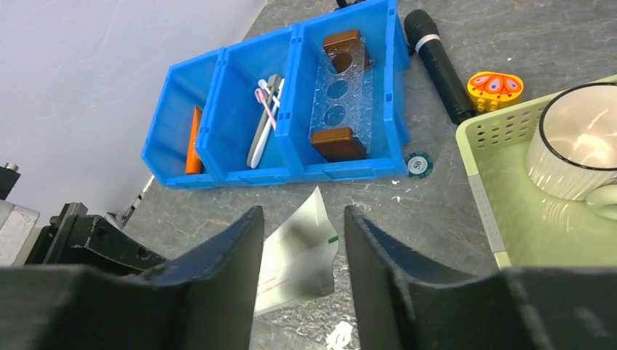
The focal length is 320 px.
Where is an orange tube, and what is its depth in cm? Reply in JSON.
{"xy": [193, 168], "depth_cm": 61.6}
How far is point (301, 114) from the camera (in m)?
0.454
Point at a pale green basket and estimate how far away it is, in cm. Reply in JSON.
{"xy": [545, 232], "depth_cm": 34.3}
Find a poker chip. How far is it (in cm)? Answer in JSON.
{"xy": [418, 160], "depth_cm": 43.9}
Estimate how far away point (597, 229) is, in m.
0.324
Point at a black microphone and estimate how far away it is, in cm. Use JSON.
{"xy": [420, 27], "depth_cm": 47.0}
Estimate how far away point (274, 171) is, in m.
0.482
